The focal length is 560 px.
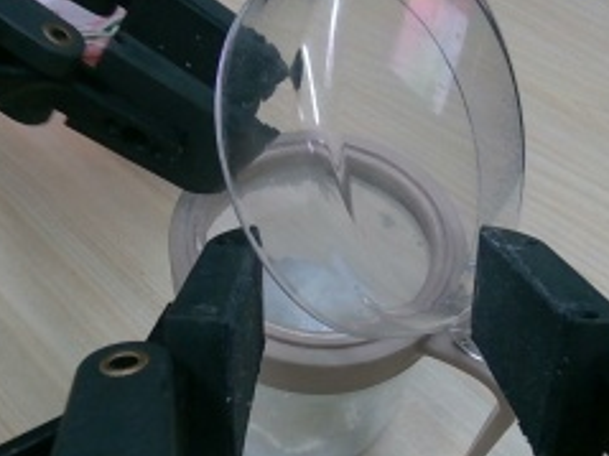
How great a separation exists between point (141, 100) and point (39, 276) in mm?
155

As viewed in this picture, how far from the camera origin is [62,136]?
295 mm

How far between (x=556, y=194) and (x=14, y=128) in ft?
0.96

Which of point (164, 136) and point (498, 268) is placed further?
point (164, 136)

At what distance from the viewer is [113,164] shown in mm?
285

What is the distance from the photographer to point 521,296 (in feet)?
0.26

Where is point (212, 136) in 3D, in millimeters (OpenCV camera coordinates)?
(-20, -20, 121)

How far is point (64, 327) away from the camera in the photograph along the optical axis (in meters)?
0.23

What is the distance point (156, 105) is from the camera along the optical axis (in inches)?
4.58

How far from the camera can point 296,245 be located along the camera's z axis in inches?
4.45

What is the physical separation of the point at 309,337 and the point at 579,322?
69 mm

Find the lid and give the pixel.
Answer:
(375, 131)

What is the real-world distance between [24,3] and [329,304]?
0.08 meters

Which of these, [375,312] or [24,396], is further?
[24,396]

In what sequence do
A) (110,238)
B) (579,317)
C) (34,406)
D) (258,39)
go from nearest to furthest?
1. (579,317)
2. (258,39)
3. (34,406)
4. (110,238)

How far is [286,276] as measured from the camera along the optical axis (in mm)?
113

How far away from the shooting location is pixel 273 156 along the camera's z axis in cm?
11.1

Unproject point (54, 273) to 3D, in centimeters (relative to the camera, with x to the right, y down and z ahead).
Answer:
(-10.7, 2.0, 24.1)
